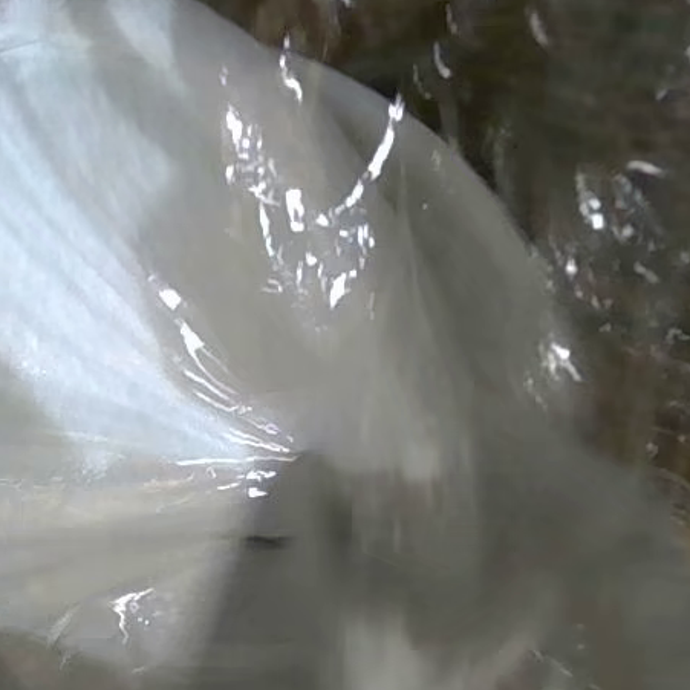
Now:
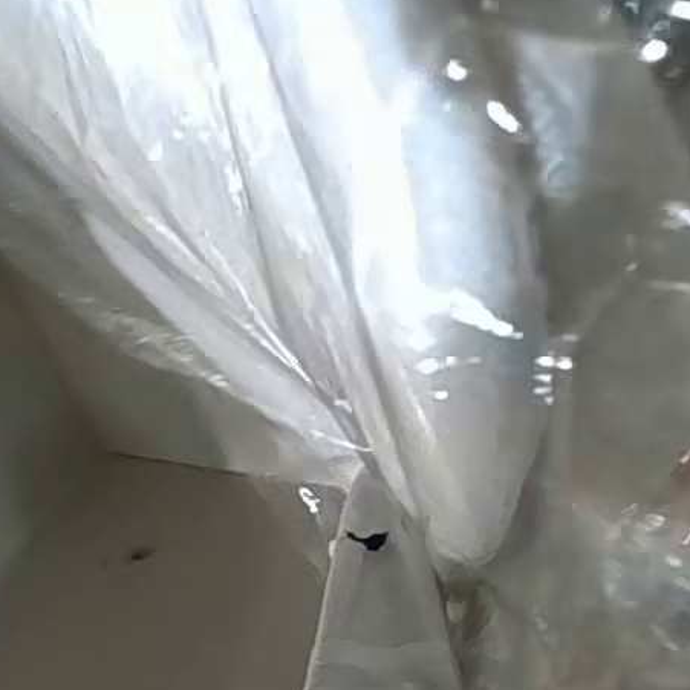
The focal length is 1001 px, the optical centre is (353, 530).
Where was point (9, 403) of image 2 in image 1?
out of view
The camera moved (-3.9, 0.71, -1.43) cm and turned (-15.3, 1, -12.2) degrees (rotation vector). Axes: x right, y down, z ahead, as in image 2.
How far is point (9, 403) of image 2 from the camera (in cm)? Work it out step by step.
In image 1: out of view, so can't triangulate
Estimated depth ≈ 33.9 cm
